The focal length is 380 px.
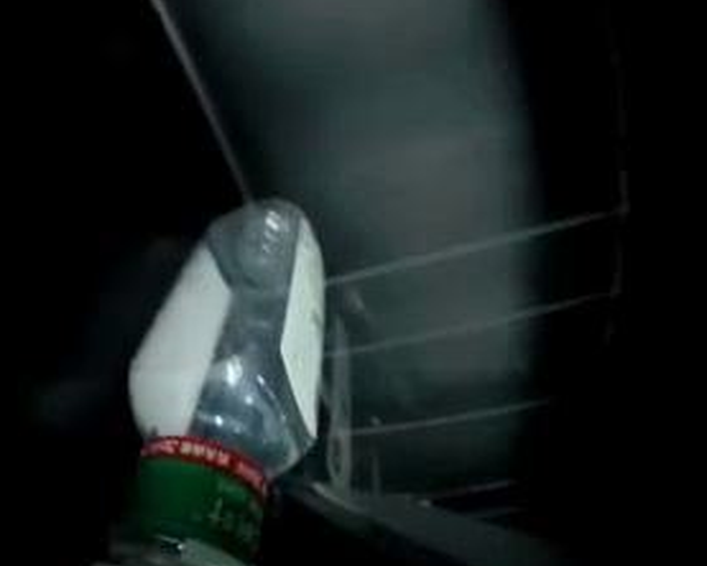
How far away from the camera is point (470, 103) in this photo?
26.3 cm

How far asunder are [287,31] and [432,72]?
96mm

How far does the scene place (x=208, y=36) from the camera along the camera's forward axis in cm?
22.2

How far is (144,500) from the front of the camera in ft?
0.306

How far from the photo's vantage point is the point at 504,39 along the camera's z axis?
24.7cm

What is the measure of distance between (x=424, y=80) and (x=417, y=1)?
50 millimetres

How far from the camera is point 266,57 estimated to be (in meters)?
0.234

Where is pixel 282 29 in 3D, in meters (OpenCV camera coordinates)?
(-0.034, -0.163, 0.227)

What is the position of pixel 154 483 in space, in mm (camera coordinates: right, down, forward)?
(-56, 63, 98)

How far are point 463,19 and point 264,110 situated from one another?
143mm

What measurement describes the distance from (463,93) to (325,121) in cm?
9.3

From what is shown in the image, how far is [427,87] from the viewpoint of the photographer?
25.6 cm

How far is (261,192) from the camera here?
273 mm

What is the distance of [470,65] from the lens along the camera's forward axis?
0.252 m
